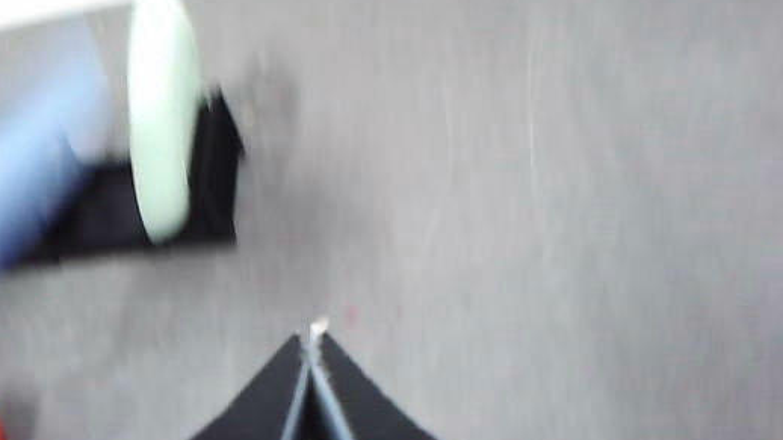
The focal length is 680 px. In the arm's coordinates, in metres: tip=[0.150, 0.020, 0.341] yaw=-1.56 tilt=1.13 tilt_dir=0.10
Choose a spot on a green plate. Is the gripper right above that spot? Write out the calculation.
Green plate: pixel (162, 114)
Going straight down, the gripper lands: below the image
Offset right in the image: about -0.136 m
Offset up in the image: about 0.301 m
Image right, in the arm's axes = (cos(yaw), sin(yaw)) = (cos(-1.56), sin(-1.56)) = (0.011, -1.000)
Image up, in the arm's axes = (-sin(yaw), cos(yaw)) = (1.000, 0.011)
Move = offset right * image right + offset up * image up = -0.136 * (0.011, -1.000) + 0.301 * (1.000, 0.011) = (0.300, 0.139) m
Target = tip + move = (0.150, 0.020) + (0.300, 0.139) = (0.450, 0.159) m
Length of the move = sqrt(0.300^2 + 0.139^2) = 0.331 m
Lined up (within 0.02 m)? 0.331 >= 0.02, so no
